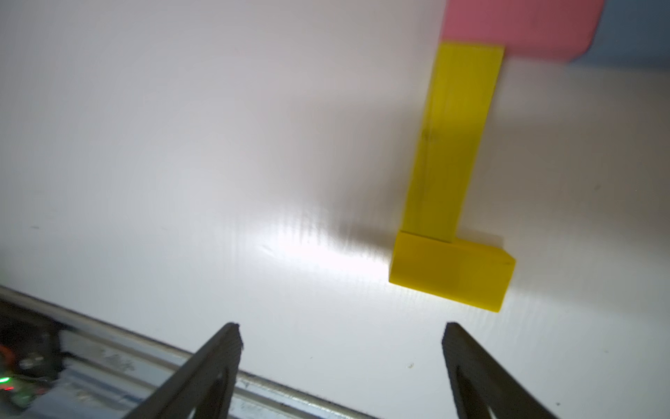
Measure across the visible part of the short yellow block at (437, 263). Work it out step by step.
Physical size ≈ 5.9 cm
Edge pixels: (394, 251), (508, 283)
Size in the image = √((508 − 394)² + (283 − 251)²) = 118 px
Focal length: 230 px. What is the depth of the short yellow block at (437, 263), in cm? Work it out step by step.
Distance = focal length × physical size ÷ size in the image = 230 × 5.9 ÷ 118 = 11.5 cm
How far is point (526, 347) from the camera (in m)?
0.137
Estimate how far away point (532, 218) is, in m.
0.125
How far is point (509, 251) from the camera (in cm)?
13.1
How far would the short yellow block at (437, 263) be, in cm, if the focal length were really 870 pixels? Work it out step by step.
Distance = focal length × physical size ÷ size in the image = 870 × 5.9 ÷ 118 = 43.5 cm
